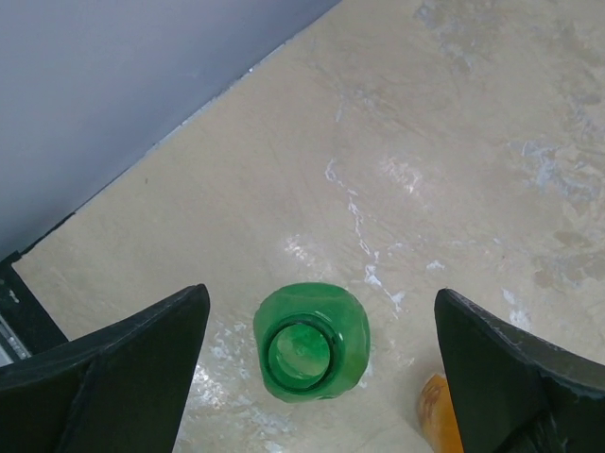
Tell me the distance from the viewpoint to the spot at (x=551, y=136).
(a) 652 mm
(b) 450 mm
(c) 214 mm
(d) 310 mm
(d) 310 mm

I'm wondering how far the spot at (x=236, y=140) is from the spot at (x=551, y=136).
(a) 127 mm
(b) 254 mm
(b) 254 mm

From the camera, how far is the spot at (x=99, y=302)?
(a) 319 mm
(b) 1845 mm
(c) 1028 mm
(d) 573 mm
(a) 319 mm

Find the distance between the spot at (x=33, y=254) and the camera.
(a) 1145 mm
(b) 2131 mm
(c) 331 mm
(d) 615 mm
(c) 331 mm

